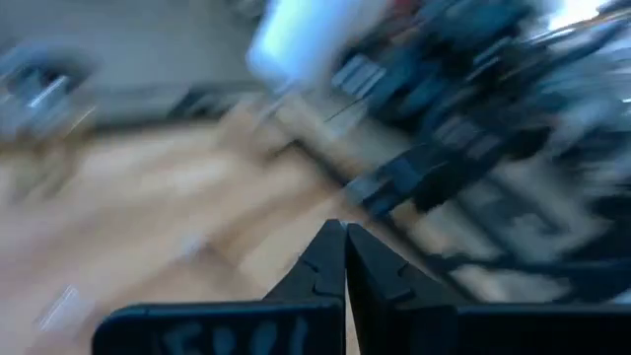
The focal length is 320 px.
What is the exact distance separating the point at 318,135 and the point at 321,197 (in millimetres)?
231

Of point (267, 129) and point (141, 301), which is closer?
point (141, 301)

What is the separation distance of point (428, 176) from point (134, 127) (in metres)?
0.536

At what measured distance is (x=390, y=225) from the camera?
68.9cm

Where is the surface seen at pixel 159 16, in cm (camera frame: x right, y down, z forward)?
(-137.5, -142.1, 273.5)

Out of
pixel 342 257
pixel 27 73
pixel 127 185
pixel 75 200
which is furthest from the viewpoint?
pixel 127 185

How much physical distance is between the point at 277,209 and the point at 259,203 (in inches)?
1.32

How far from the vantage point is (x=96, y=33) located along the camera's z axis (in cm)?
209.6

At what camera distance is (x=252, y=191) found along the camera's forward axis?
56.2cm

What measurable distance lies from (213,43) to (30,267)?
9.872 feet

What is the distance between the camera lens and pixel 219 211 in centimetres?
48.8

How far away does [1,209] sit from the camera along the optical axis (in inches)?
13.23

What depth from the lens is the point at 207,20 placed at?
3.224 metres

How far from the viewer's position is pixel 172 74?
2.215m

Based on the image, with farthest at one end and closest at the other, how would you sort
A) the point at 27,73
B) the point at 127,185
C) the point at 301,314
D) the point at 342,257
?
the point at 127,185
the point at 27,73
the point at 342,257
the point at 301,314

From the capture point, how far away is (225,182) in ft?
1.766

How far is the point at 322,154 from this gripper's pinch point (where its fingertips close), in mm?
667

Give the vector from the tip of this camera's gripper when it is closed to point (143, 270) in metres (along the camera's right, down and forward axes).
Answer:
(-0.213, 0.085, 0.258)

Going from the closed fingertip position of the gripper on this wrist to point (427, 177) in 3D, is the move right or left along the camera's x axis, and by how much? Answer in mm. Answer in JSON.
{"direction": "right", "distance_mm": 208}

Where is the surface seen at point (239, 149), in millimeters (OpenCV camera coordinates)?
(-152, -60, 612)

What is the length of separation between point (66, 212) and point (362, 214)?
50.6 centimetres

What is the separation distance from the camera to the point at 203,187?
505 millimetres

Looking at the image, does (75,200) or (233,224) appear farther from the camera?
(233,224)

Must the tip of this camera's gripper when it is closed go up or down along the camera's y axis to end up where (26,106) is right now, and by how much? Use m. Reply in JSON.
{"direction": "up", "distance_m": 0.094}

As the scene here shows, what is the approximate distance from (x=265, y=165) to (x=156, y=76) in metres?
1.871

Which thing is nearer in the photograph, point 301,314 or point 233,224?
point 301,314

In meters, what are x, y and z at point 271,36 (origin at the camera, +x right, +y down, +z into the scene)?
(-0.076, -0.234, 0.519)
